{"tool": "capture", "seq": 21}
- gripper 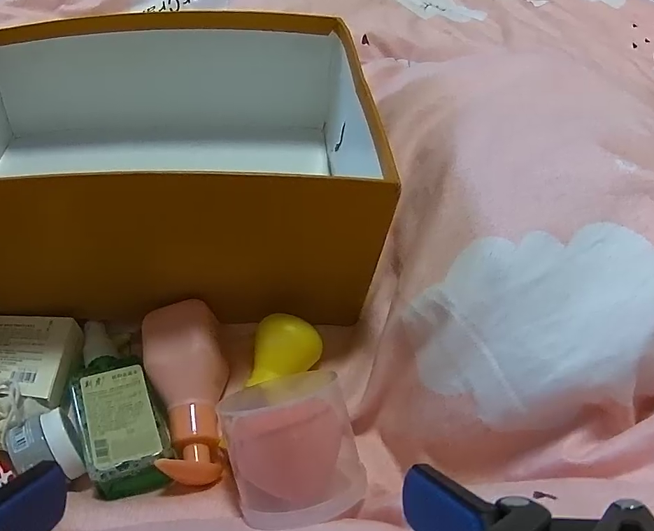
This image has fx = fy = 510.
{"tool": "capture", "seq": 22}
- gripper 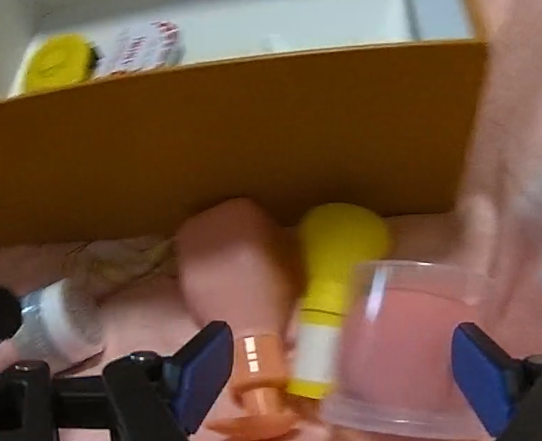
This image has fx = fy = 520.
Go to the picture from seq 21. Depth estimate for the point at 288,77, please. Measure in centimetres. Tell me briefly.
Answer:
The point at 288,77 sits about 41.4 cm away.
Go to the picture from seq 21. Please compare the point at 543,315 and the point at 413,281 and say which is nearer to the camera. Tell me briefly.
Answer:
The point at 543,315 is nearer the lens.
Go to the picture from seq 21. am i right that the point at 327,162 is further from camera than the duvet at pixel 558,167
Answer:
Yes
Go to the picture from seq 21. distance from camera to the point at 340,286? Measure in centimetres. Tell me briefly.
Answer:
Around 29.5 cm.
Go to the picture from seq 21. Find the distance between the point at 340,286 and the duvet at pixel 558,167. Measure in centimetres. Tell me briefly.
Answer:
I'd say 14.0 cm.
